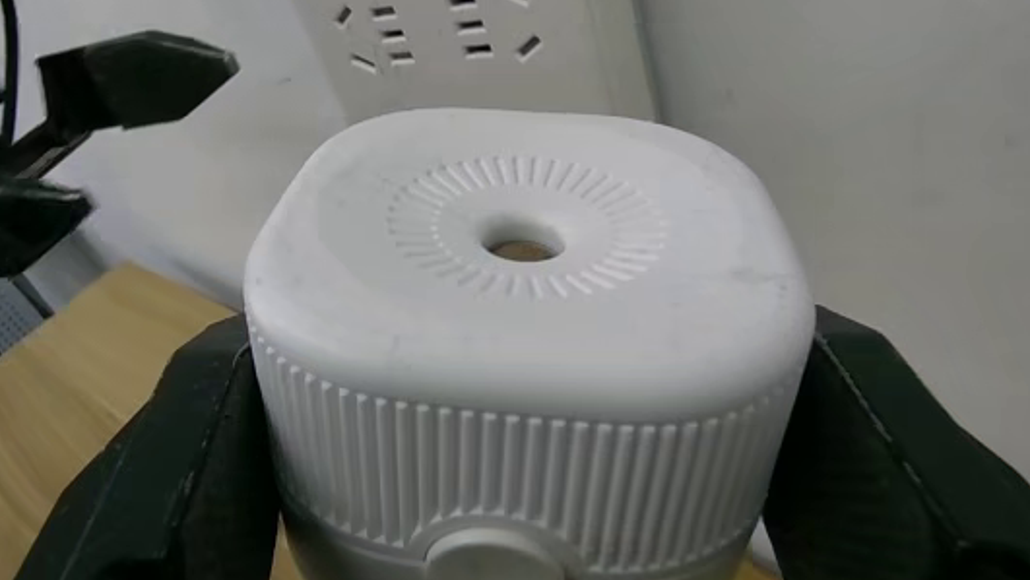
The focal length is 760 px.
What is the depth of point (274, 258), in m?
0.07
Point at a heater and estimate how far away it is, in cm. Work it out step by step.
Location: (520, 301)
Edges: (264, 407), (792, 407)
Size in the image = 792 - 264 = 528 px
Physical size ≈ 4.9 cm
Depth = focal length * physical size / size in the image = 760 * 4.9 / 528 = 7.1 cm
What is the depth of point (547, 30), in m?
0.17
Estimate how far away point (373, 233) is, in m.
0.08
